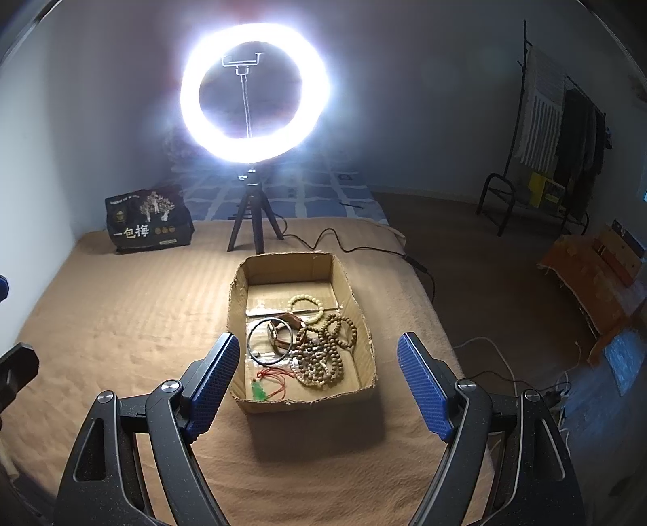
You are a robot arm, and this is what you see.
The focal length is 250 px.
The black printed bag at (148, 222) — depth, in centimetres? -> Roughly 49.8 centimetres.
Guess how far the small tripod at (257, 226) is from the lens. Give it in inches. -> It's 18.4 inches away.
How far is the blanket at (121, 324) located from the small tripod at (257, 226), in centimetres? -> Around 33.4 centimetres, point to point.
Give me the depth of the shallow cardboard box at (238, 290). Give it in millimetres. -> Roughly 386 millimetres from the viewpoint.
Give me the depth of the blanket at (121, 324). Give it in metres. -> 0.348 metres from the camera.
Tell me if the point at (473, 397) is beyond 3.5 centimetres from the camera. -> Yep.
